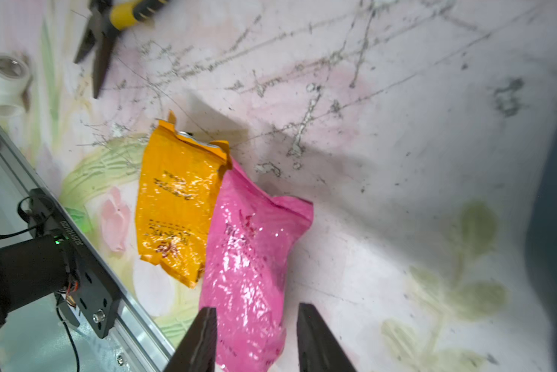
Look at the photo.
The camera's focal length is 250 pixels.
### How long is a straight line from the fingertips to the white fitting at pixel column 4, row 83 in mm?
approx. 379 mm

